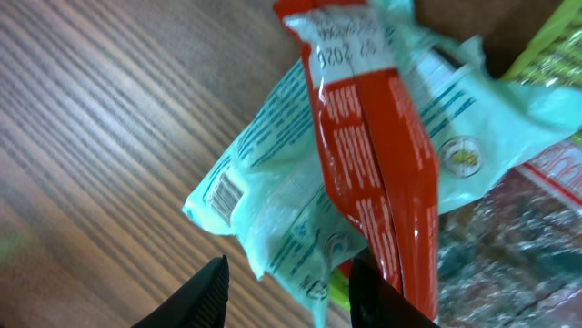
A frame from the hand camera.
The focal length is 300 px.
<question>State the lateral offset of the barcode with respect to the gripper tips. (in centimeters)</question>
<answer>Left 2.4 cm</answer>
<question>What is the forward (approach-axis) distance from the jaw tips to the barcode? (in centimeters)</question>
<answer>Roughly 2.5 cm</answer>
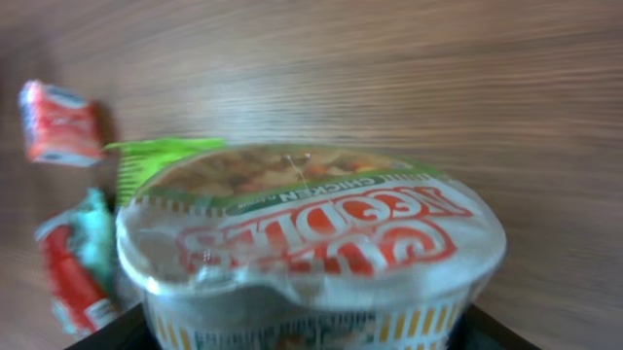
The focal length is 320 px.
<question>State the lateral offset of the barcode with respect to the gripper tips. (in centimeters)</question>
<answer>Left 15.2 cm</answer>
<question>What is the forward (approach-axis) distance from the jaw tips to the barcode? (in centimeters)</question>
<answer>Roughly 9.3 cm</answer>
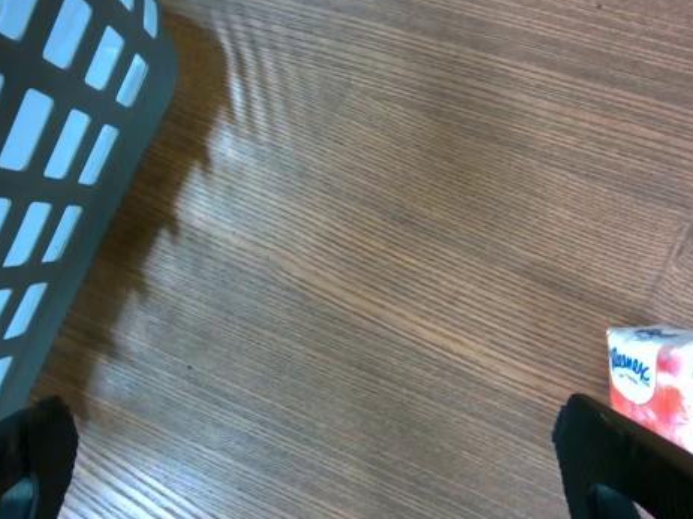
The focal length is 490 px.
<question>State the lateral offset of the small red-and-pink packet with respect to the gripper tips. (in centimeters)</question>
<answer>Right 12.6 cm</answer>
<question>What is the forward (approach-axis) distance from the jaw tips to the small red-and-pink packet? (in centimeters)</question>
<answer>Roughly 5.7 cm</answer>
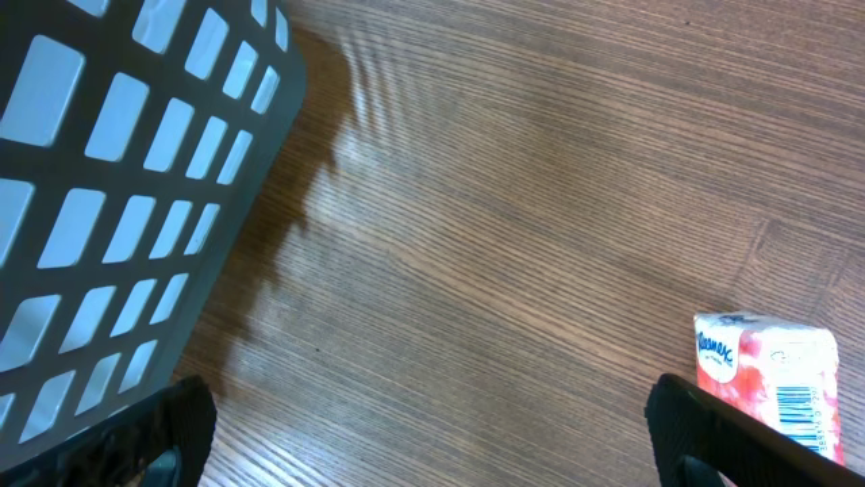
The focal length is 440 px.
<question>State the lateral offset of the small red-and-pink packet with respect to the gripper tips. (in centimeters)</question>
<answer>Right 12.6 cm</answer>
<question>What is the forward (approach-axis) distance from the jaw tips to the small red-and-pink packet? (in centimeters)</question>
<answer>Roughly 5.7 cm</answer>
